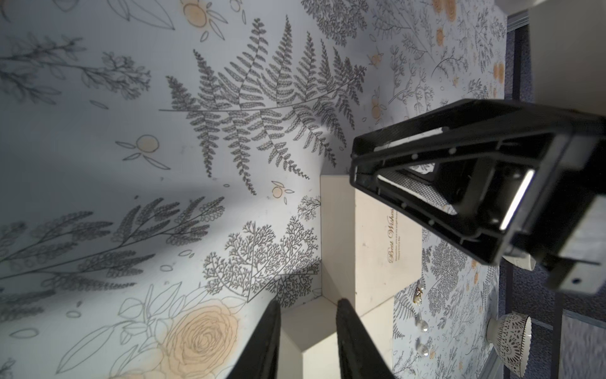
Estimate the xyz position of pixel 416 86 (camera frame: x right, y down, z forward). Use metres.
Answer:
(0.132, -0.112, 0.248)

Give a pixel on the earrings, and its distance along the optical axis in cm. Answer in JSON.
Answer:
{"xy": [422, 324], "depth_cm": 27.2}

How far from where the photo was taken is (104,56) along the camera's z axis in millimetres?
92

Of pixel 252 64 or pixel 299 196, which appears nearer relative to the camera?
pixel 252 64

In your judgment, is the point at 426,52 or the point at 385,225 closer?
the point at 385,225

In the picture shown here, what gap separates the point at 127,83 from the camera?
9.7 cm

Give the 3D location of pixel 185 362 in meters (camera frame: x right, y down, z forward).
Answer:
(-0.065, 0.090, 0.117)

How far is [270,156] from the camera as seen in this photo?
0.140 meters

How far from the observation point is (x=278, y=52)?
0.140m

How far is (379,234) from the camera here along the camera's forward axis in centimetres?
15.8

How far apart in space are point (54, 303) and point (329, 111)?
179 mm

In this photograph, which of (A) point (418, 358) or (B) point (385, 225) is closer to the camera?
(B) point (385, 225)

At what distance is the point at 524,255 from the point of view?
93mm

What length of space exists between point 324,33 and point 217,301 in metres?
0.189

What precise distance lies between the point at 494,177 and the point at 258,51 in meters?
0.141

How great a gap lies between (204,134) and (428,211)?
4.94 inches

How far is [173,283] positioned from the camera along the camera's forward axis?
4.37 inches

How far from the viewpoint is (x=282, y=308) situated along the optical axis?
15.2 cm
